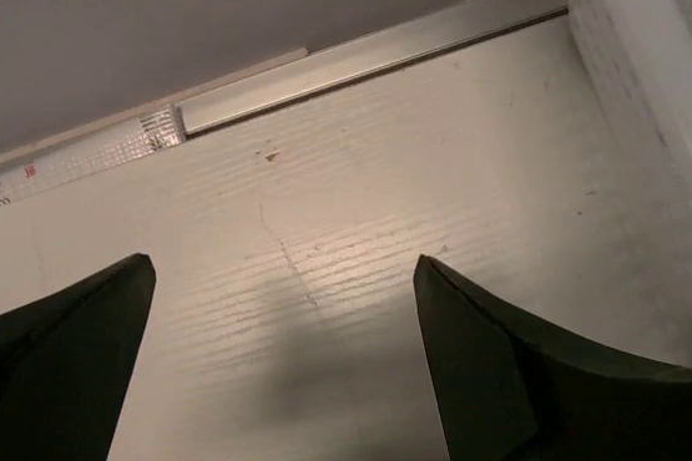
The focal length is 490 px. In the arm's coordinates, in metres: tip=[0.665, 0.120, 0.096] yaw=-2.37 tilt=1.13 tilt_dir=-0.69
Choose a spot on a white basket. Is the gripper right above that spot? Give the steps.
White basket: pixel (640, 54)
Where the gripper would land: (323, 287)
Offset right in the picture ≈ 0.096 m
Offset up in the picture ≈ 0.049 m
Picture right, in the arm's axes = (cos(yaw), sin(yaw)) = (cos(-2.37), sin(-2.37)) = (-0.717, -0.697)
Picture up, in the arm's axes = (-sin(yaw), cos(yaw)) = (0.697, -0.717)
Move = offset right · picture right + offset up · picture up = 0.096 · (-0.717, -0.697) + 0.049 · (0.697, -0.717) = (-0.035, -0.102) m
New position = tip + move = (0.665, 0.120) + (-0.035, -0.102) = (0.630, 0.018) m
Length of the move = √((-0.035)² + (-0.102)²) = 0.108 m
Lined up (within 0.02 m)? 0.108 ≥ 0.02, so no
